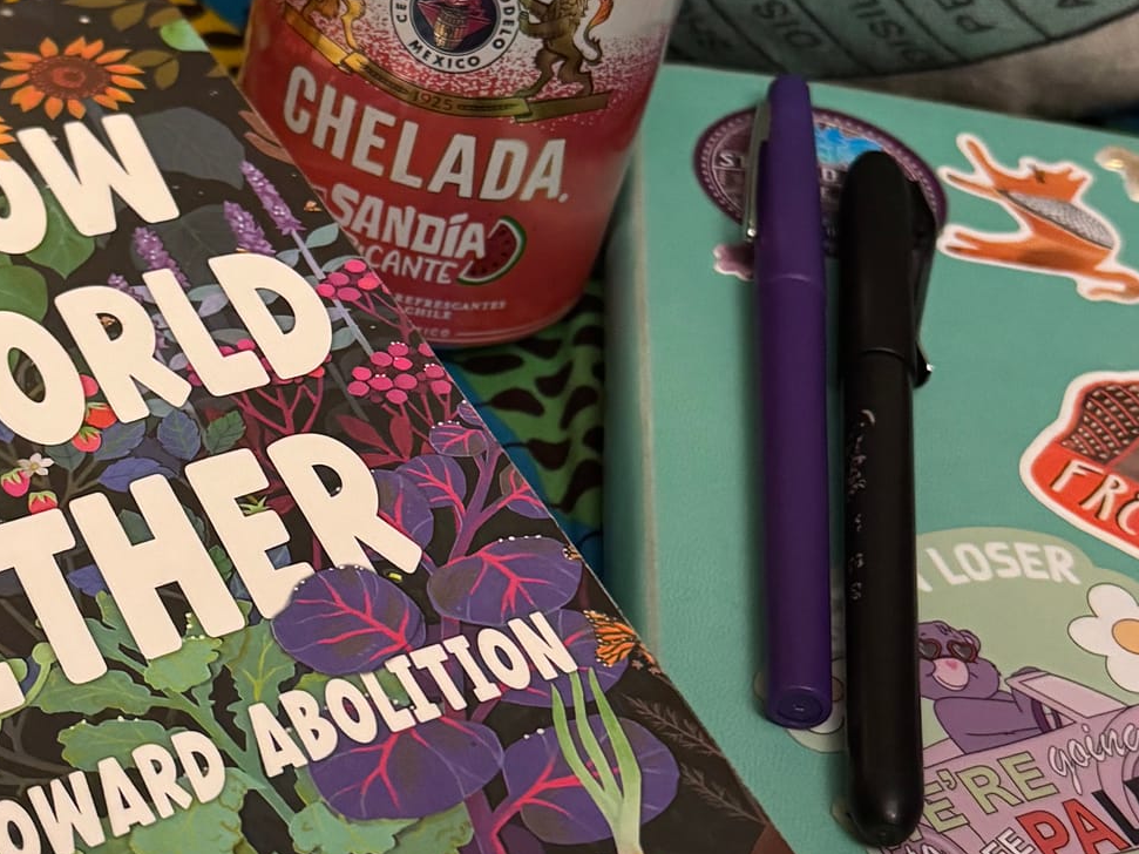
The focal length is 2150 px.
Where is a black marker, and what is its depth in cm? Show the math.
Position in the image: (883, 492)
Endpoints: (878, 148), (883, 848)
Apparent size = √((883 - 878)² + (848 - 148)²) = 700 px
Real size ≈ 10.2 cm
Distance from the camera = focal length · real size / apparent size = 2150 · 10.2 / 700 = 31.3 cm
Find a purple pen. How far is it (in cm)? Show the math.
Position in the image: (793, 414)
Endpoints: (787, 76), (799, 726)
Apparent size = √((799 - 787)² + (726 - 76)²) = 650 px
Real size ≈ 9.7 cm
Distance from the camera = focal length · real size / apparent size = 2150 · 9.7 / 650 = 32.1 cm
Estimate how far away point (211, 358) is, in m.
0.310
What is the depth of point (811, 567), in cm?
30.2
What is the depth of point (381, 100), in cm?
32.8
